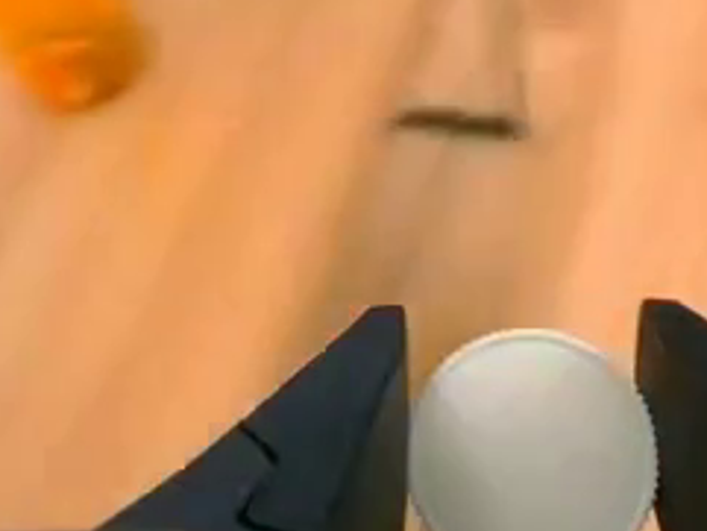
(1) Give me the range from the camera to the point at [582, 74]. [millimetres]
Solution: 451 millimeters
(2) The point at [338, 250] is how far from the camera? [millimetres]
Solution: 251 millimeters
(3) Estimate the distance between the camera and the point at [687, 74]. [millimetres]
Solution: 439 millimeters
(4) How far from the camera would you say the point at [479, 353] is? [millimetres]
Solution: 99 millimeters
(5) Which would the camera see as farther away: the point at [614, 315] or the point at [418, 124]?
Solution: the point at [418, 124]
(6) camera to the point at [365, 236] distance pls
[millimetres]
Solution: 252 millimeters
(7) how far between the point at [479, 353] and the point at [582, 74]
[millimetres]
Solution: 380 millimeters
